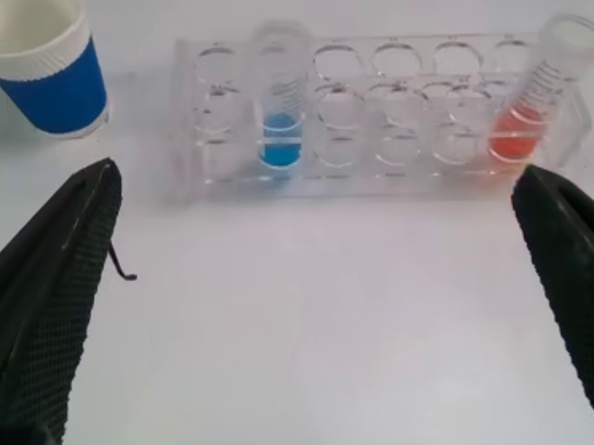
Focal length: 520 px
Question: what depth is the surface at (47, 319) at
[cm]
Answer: 7.9

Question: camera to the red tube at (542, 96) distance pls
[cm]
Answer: 28.6

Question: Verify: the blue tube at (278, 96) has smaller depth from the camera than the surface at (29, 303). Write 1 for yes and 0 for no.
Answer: 0

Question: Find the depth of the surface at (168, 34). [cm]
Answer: 41.8

